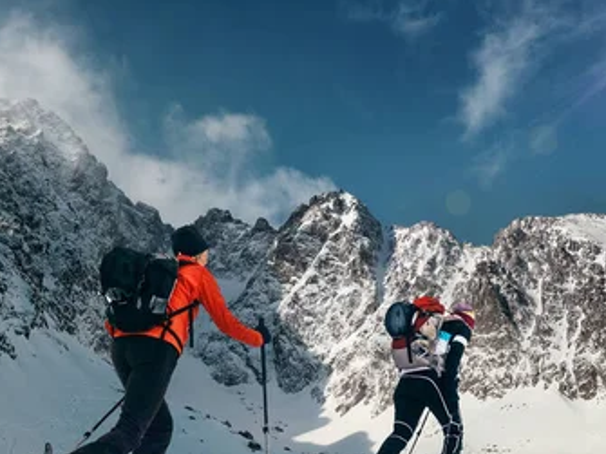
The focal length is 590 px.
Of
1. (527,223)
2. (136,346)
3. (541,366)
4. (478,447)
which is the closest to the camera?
(136,346)

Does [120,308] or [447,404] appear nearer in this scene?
[120,308]

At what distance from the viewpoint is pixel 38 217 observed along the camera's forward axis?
7825 cm

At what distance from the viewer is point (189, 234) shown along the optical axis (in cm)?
600

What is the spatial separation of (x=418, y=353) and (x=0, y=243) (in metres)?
40.5

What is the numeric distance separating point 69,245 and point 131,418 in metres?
79.6

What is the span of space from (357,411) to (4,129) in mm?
59936

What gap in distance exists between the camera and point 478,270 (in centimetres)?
6979

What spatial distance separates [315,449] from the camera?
62488mm

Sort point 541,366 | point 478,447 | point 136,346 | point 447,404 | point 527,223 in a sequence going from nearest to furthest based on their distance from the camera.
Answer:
point 136,346 → point 447,404 → point 478,447 → point 541,366 → point 527,223

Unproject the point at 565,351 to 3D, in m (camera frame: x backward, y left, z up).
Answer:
(-58.25, -27.41, -13.00)

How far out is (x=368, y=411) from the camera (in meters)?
72.8

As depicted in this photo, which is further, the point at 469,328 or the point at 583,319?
the point at 583,319

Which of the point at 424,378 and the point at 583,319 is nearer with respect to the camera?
the point at 424,378

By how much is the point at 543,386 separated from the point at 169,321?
59.9 meters

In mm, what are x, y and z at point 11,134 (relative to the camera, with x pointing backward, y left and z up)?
(-83041, 38258, 11898)

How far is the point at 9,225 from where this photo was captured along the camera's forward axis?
47009 millimetres

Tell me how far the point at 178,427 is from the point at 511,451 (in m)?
35.9

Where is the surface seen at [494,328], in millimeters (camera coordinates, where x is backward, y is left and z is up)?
(-64223, -21798, -11488)

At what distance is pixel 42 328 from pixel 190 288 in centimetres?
2888

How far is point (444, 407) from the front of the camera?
703cm

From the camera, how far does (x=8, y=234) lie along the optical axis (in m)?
45.2

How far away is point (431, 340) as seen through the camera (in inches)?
289
